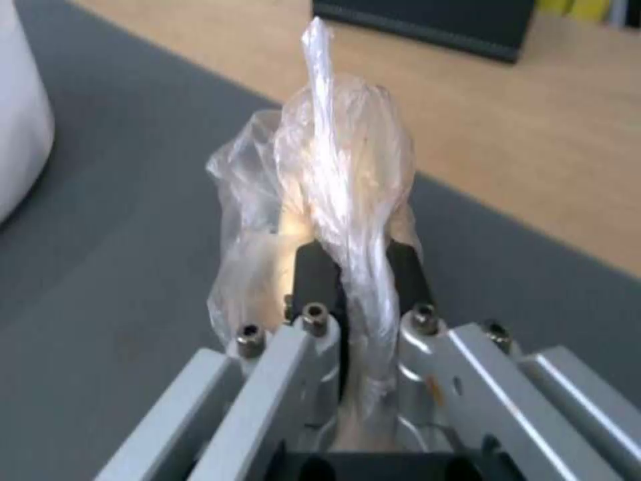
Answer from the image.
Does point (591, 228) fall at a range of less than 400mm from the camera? yes
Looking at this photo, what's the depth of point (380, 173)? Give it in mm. 124mm
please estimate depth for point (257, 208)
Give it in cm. 13.8cm
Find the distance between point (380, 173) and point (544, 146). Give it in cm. 17.5cm
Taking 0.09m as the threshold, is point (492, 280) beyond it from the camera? yes
